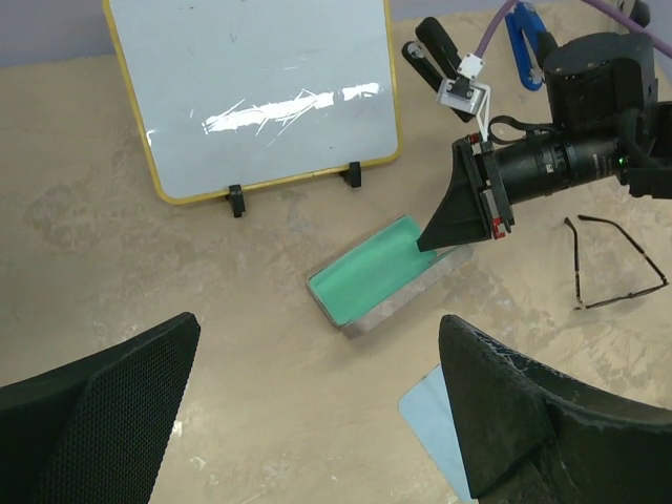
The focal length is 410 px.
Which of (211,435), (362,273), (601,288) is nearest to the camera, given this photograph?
(211,435)

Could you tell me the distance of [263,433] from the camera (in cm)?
42.2

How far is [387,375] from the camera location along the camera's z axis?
1.541 feet

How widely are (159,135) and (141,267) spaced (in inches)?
5.56

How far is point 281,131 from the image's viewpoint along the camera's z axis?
466 millimetres

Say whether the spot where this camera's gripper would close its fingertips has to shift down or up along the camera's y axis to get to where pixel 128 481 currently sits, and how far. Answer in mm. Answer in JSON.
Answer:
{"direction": "down", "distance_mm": 30}

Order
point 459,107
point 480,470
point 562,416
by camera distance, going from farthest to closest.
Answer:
point 459,107
point 480,470
point 562,416

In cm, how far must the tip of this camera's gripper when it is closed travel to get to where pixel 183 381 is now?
4.9

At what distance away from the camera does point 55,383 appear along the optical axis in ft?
0.269

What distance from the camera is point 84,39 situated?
0.479 metres

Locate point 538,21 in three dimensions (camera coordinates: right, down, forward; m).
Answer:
(0.317, -0.377, 0.650)

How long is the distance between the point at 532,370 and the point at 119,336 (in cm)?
42.7

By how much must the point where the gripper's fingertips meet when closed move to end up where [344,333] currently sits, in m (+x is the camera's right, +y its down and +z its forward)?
(0.012, 0.064, 0.321)

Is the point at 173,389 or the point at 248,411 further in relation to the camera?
the point at 248,411

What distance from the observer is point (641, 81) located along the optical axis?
0.976 feet

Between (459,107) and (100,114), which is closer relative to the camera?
(459,107)

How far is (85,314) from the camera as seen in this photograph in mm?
416

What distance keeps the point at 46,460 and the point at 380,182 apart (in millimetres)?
502

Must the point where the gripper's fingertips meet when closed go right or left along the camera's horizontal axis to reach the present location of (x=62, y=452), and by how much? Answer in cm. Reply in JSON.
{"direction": "left", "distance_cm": 4.3}

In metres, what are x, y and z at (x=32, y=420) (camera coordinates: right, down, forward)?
(-0.051, 0.027, 0.067)

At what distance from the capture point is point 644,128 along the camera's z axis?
316 millimetres

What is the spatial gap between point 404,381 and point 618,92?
0.345 metres

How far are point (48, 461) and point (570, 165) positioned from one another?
15.43 inches

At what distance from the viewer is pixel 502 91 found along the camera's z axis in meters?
0.645

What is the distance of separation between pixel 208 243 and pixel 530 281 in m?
0.421

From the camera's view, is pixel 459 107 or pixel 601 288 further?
pixel 601 288

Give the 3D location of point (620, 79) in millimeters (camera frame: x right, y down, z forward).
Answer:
(210, -133, 304)
